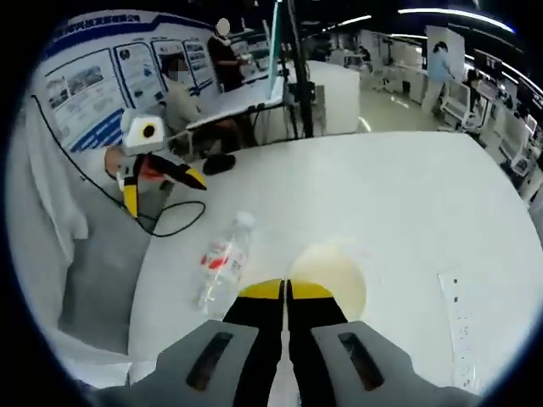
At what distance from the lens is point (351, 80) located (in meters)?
1.408

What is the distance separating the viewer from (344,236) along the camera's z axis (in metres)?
0.281

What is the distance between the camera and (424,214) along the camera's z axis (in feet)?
0.891

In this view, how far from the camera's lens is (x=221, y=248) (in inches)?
9.34

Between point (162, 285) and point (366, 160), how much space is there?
20.78 inches

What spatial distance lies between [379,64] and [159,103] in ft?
15.452

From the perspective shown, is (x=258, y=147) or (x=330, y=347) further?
(x=258, y=147)

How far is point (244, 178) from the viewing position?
0.431 metres

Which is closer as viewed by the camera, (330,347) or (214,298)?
(330,347)

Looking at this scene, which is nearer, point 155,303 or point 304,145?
point 155,303

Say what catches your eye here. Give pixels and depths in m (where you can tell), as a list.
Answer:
- flat white strip (456, 298)
- bottle (223, 261): 0.225 m

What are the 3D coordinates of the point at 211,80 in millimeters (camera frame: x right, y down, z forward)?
(-1575, -2632, 3222)

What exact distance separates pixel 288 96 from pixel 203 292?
0.487 meters

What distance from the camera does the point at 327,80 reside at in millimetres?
1427

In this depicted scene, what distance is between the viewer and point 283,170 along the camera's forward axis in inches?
16.80

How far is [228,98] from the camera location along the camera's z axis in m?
0.522

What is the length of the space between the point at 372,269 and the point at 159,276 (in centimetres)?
38.2

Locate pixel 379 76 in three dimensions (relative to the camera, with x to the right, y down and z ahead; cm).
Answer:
(236.3, -290.6, 312.2)
